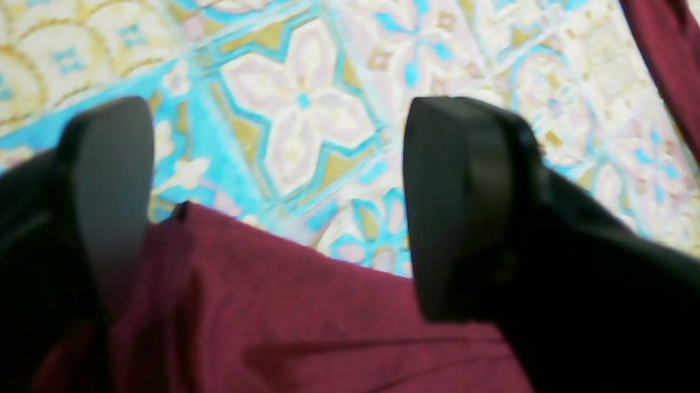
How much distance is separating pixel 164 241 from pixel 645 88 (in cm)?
40.0

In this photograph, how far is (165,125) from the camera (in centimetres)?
21.3

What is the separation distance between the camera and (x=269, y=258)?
22.0cm

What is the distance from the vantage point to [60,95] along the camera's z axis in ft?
0.62

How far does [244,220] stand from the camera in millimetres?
228

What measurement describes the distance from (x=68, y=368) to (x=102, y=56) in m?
0.12

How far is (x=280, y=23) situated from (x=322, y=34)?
0.02 m

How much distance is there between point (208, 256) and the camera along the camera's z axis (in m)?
0.20

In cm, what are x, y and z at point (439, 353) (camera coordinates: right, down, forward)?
(4.0, 7.2, 25.5)

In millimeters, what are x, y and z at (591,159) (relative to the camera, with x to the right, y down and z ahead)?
(164, -26, 382)

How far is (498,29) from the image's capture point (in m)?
0.34

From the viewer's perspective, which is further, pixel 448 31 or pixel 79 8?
pixel 448 31

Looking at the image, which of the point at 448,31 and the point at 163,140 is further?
the point at 448,31

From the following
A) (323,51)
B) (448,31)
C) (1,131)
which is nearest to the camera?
(1,131)

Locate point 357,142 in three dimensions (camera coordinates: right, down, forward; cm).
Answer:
(0.3, -2.7, 26.9)

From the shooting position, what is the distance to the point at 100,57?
0.659 ft

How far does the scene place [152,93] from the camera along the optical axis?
0.21 metres

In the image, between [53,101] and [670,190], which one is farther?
[670,190]

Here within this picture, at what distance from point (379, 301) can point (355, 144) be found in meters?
0.08

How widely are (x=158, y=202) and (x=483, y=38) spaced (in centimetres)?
22.8

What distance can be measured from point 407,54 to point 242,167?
0.402 ft

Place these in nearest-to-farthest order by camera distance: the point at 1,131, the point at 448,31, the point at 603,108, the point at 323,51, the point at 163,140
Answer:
1. the point at 1,131
2. the point at 163,140
3. the point at 323,51
4. the point at 448,31
5. the point at 603,108

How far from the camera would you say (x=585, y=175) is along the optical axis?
14.76 inches
